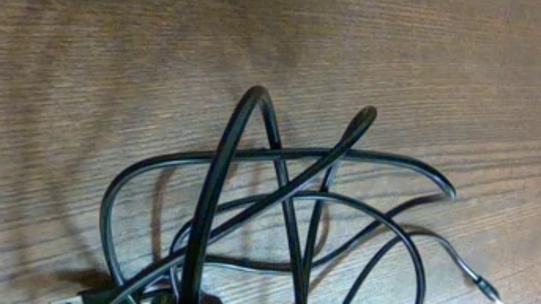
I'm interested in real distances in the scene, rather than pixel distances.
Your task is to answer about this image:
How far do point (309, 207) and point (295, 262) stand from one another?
27 mm

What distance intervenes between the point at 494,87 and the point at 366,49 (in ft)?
0.414

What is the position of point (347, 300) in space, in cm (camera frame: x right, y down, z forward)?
(4.0, 7.9, 28.4)

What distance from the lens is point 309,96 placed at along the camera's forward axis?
0.771 feet

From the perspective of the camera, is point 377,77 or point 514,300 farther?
point 514,300

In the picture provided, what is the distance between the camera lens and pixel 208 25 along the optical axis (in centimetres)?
19.3

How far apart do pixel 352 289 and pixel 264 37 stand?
149 millimetres

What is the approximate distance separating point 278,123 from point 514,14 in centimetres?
19.8

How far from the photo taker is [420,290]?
327 millimetres

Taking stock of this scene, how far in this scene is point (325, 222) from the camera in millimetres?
260

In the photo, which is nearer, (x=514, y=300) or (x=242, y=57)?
(x=242, y=57)

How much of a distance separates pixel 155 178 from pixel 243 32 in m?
0.068

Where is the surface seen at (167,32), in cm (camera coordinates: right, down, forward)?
(-3.7, -4.3, 18.2)

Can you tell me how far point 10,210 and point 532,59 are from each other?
1.113 ft

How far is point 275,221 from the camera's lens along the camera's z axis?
0.236 meters

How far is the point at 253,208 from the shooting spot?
0.203 meters

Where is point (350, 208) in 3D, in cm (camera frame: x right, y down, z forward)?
(4.0, 2.9, 27.0)

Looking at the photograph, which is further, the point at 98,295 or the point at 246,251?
the point at 246,251

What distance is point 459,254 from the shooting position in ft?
1.158

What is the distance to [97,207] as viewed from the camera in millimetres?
177

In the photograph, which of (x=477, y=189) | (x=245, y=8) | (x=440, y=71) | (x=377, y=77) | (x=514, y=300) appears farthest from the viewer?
(x=514, y=300)

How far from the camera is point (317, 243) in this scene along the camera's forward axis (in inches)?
10.22

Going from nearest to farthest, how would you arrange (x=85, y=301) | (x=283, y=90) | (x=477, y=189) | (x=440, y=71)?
(x=85, y=301), (x=283, y=90), (x=440, y=71), (x=477, y=189)
